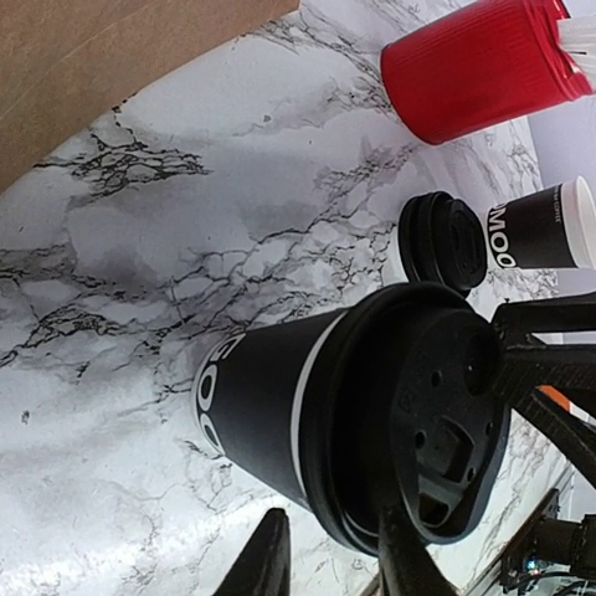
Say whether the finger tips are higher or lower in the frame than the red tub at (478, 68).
lower

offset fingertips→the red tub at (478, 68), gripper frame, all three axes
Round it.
11 cm right, 14 cm up, 25 cm forward

